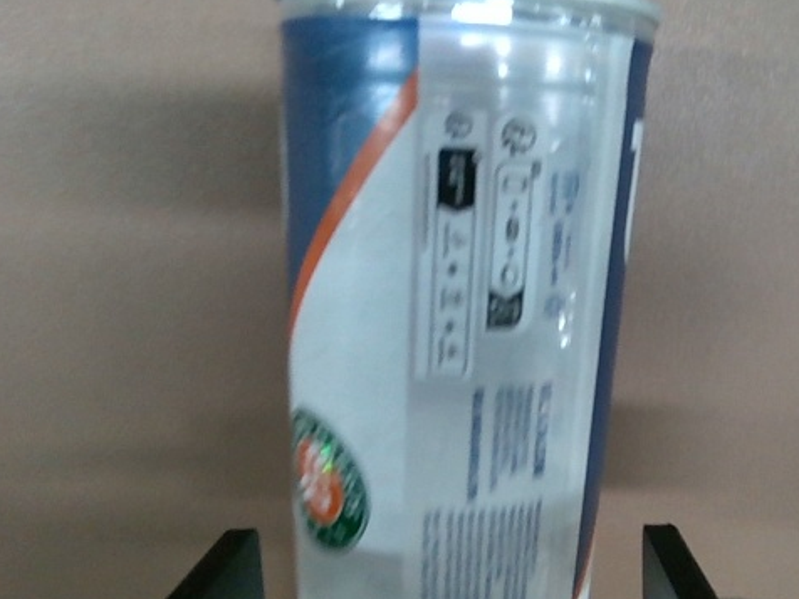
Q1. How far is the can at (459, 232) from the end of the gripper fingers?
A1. about 90 millimetres

